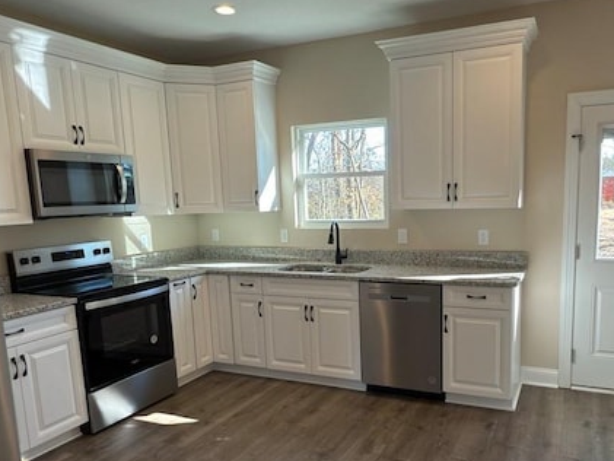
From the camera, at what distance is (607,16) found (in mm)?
3171

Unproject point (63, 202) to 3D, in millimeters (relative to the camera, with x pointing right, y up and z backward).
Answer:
(-1524, 166, -3341)

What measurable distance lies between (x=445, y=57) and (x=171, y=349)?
2.83 metres

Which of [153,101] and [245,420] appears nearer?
[245,420]

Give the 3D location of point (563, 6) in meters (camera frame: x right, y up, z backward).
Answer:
(1.72, 1.49, -3.29)

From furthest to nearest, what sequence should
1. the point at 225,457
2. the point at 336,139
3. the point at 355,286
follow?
1. the point at 336,139
2. the point at 355,286
3. the point at 225,457

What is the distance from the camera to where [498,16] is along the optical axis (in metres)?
3.50

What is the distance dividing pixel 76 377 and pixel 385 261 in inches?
91.2

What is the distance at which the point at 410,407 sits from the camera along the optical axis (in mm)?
3275

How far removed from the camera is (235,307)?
4.05 metres

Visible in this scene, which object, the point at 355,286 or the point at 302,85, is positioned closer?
the point at 355,286

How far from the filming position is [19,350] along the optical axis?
276cm

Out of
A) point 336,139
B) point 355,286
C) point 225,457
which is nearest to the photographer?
point 225,457

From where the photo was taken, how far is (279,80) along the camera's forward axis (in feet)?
14.4

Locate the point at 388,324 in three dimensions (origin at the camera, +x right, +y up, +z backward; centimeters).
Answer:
(58, -66, -341)

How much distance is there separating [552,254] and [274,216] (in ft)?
7.65

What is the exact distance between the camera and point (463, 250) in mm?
3699

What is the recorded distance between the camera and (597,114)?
321cm

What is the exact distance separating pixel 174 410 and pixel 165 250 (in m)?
1.56

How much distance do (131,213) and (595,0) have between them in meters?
3.50

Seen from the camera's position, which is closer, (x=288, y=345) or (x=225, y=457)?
(x=225, y=457)

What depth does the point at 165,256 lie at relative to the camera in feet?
14.9

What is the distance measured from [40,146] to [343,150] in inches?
85.6
